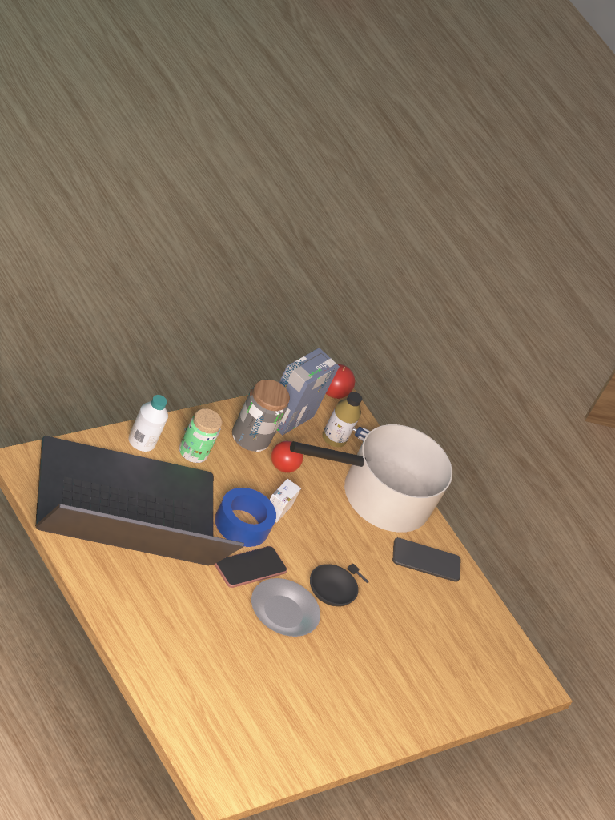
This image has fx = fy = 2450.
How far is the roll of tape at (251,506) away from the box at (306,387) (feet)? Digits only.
0.9

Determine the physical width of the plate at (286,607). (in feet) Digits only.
0.5

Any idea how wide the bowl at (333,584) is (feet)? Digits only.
0.3

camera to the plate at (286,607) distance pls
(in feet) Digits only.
15.8

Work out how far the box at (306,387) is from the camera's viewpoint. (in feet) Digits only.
16.6

